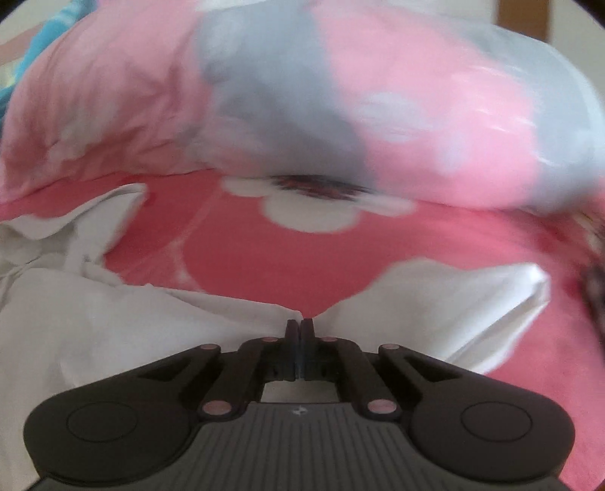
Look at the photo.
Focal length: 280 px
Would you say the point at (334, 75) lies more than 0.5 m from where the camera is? No
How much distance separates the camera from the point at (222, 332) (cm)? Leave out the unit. 13.5
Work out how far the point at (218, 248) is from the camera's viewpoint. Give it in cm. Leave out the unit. 24.0
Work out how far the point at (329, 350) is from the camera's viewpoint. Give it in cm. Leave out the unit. 10.0
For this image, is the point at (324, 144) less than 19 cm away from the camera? No
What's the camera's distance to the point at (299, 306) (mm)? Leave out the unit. 193
